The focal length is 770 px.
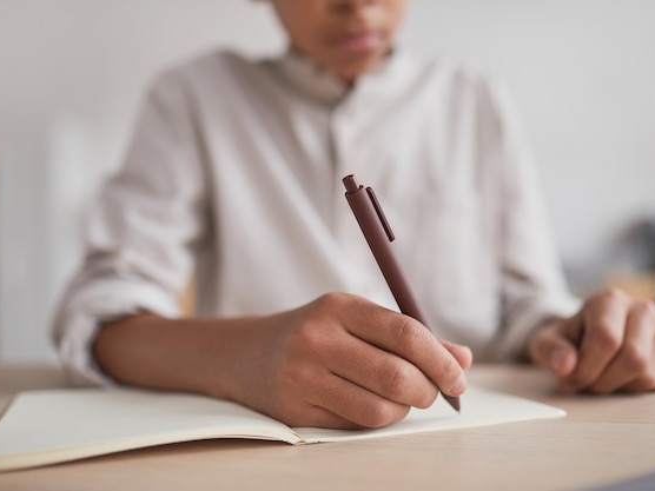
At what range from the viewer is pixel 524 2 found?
385 cm

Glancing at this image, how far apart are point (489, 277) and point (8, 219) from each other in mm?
2728

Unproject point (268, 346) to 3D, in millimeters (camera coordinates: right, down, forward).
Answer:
(-38, 64, 487)

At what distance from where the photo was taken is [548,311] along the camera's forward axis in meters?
0.78

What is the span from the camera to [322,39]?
752 millimetres

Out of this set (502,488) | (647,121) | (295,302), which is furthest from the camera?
(647,121)

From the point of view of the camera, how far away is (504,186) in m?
0.94

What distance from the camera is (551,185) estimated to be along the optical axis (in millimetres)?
3864

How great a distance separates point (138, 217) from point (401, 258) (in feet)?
1.00

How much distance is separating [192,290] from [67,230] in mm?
750

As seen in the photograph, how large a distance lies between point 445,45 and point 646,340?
3528 millimetres

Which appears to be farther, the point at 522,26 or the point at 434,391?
the point at 522,26

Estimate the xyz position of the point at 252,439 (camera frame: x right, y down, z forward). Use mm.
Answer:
(-42, 109, 430)

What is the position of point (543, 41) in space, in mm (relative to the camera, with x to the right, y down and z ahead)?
(1095, -1032, 3861)

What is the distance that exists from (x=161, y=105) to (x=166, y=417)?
0.50 m

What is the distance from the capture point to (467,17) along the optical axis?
3.88 m

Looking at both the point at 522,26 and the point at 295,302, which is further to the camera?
the point at 522,26

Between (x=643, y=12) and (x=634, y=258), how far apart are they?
1228 millimetres

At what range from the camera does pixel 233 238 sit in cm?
87

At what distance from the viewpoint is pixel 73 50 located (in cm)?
376

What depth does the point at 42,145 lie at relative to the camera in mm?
3218

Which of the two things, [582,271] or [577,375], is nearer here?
[577,375]

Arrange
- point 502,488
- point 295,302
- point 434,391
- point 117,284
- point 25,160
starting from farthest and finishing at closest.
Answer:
point 25,160 > point 295,302 > point 117,284 > point 434,391 > point 502,488
